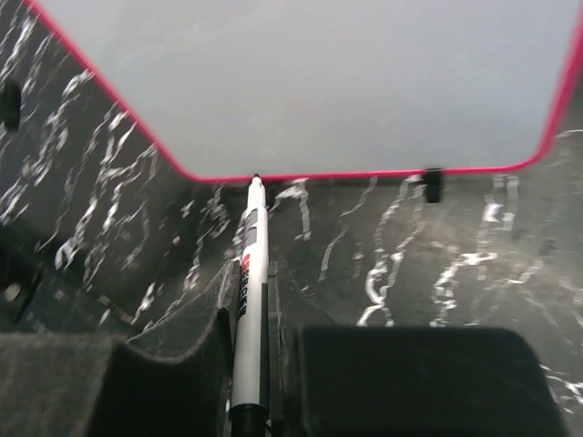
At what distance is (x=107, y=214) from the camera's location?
44.2 cm

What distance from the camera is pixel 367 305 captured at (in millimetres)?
329

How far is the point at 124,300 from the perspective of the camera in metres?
0.411

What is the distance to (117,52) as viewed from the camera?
25.6cm

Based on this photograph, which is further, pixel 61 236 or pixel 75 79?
pixel 75 79

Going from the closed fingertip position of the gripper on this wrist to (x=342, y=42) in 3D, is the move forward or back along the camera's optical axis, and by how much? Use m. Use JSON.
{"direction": "forward", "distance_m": 0.072}

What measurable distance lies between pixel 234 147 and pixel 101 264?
225mm

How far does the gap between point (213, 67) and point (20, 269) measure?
390 mm

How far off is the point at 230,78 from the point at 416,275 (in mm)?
206

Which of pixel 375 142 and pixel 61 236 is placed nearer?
pixel 375 142

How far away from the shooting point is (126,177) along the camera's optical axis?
443mm

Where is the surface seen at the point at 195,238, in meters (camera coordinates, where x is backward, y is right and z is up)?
(-0.396, -0.098, -0.020)

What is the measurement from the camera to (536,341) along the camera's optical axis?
11.23 inches

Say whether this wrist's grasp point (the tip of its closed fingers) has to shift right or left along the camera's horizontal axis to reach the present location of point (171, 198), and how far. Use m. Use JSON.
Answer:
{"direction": "left", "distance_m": 0.114}

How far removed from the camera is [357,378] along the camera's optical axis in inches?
1.25

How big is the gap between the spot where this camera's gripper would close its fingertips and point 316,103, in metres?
0.154

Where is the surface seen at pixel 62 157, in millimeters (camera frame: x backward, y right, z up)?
(-484, -289, 76)

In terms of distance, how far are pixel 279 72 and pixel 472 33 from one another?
10.9 centimetres

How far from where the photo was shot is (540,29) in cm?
19.5

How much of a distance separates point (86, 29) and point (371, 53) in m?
0.177

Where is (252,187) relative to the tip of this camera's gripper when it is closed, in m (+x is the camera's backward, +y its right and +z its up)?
(-0.046, -0.005, 0.035)

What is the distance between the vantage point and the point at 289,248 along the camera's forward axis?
0.361m

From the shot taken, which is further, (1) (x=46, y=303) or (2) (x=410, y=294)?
(1) (x=46, y=303)

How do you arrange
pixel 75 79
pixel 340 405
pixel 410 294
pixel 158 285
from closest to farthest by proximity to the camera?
pixel 340 405
pixel 410 294
pixel 158 285
pixel 75 79

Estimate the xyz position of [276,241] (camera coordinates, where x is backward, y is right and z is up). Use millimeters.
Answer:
(-367, -14, -22)

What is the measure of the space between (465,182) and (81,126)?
44.3 centimetres

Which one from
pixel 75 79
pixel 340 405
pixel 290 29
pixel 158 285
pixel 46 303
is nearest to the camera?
pixel 340 405
